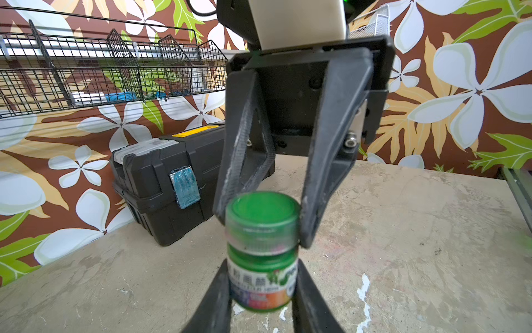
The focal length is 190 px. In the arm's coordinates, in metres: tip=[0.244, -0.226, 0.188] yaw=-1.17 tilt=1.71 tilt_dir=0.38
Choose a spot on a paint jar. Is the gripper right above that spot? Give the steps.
Paint jar: at (260, 285)
Where the gripper would land: (264, 269)
Offset right in the image ≈ 0.000 m
Offset up in the image ≈ -0.022 m
Image right, in the arm's axes = (cos(yaw), sin(yaw)) = (cos(-1.17), sin(-1.17)) = (0.390, -0.921)
Image up, in the arm's axes = (-sin(yaw), cos(yaw)) = (0.921, 0.390)
Move = offset right * image right + offset up * image up = 0.000 * (0.390, -0.921) + (-0.022) * (0.921, 0.390) = (-0.020, -0.009) m
Target = tip + move = (0.244, -0.226) + (-0.020, -0.009) = (0.224, -0.235) m
Length of the move = sqrt((-0.020)^2 + (-0.009)^2) = 0.022 m
Lined up (within 0.02 m)? 0.022 >= 0.02, so no
